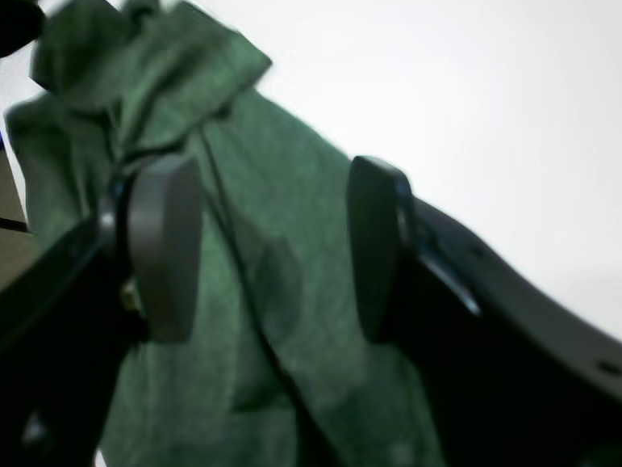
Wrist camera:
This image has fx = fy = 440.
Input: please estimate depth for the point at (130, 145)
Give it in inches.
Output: 10.8 in
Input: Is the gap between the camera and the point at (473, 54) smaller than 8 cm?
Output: no
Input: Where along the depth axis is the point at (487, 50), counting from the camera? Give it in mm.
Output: 184 mm
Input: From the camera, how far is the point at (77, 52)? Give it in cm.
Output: 29.2 cm
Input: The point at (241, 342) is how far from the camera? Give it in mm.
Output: 204 mm
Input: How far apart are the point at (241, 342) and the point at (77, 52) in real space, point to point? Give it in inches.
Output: 9.2 in
